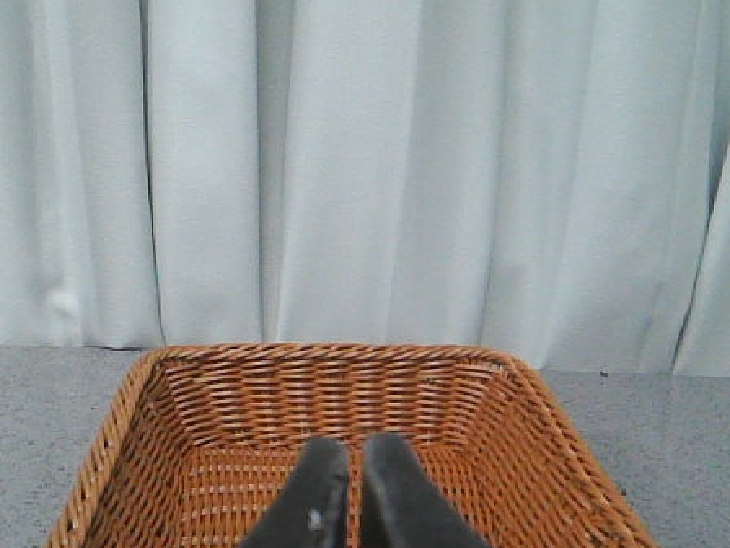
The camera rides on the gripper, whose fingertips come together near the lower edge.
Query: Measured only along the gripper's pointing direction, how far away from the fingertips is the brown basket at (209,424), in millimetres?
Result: ~343 mm
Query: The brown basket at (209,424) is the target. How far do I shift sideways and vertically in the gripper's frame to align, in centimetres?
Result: 8 cm left; 17 cm down
